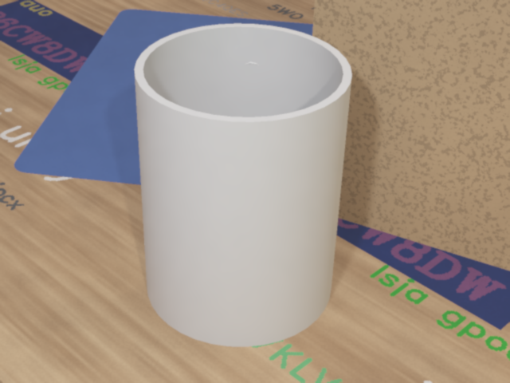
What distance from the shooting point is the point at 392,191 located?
1.254 ft

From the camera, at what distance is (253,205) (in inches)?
11.68

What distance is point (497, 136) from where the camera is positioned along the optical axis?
0.35 m

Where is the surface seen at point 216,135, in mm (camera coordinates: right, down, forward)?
(-12, -18, 282)

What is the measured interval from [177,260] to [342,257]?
90mm

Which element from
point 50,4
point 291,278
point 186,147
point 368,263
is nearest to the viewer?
point 186,147

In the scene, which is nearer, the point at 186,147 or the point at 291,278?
the point at 186,147

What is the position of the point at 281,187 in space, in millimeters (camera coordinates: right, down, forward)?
(9, -1, 295)

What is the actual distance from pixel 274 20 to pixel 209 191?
1.032 feet

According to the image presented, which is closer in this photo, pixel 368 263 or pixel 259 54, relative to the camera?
pixel 259 54

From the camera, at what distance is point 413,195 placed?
379 millimetres

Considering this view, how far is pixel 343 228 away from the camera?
397mm

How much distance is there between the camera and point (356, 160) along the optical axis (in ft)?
1.26

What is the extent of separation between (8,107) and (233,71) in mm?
182

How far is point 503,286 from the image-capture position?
36.7cm

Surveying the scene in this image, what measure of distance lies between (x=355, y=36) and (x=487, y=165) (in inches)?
2.92

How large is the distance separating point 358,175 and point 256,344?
9.5 cm

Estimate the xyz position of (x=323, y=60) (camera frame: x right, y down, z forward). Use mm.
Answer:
(26, -49, 328)

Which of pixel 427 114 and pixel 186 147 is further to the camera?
pixel 427 114

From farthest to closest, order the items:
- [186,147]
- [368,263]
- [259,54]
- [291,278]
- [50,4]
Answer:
[50,4] > [368,263] > [259,54] > [291,278] > [186,147]

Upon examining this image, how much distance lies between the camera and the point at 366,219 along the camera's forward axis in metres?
0.40

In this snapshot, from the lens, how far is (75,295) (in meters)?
0.35

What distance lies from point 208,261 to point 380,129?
0.339 ft
